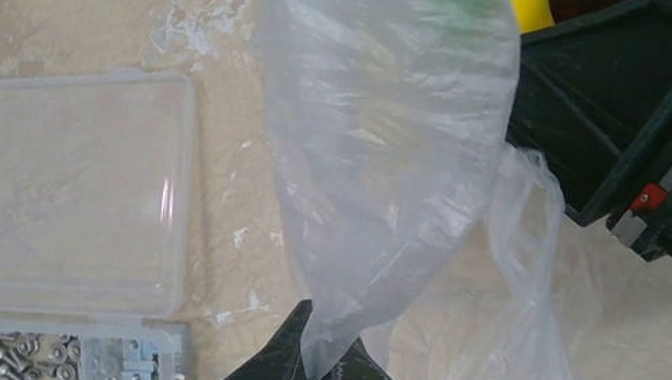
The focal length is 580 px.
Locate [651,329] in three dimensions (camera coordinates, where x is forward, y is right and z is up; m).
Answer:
(0.275, 0.155, -0.069)

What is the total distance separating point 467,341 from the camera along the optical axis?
29.4 centimetres

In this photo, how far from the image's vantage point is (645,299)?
0.904 ft

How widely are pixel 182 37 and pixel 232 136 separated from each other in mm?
64

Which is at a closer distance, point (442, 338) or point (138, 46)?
point (442, 338)

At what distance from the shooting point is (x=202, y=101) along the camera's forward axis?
1.092ft

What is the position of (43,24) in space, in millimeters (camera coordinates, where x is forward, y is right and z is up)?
(358, -176, 99)

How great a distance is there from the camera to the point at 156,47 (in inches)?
13.38

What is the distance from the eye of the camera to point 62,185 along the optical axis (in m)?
0.354

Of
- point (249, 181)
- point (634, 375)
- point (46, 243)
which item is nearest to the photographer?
point (634, 375)

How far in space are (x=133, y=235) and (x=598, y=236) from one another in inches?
10.08

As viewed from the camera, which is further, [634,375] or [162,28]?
[162,28]

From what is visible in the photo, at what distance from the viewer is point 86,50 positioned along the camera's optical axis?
35.1 cm

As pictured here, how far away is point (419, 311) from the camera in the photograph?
0.302m

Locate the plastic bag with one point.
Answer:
(388, 134)

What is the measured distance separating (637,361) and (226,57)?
0.269 m

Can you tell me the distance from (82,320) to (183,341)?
0.069 metres

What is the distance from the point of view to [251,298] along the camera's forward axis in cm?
32.6
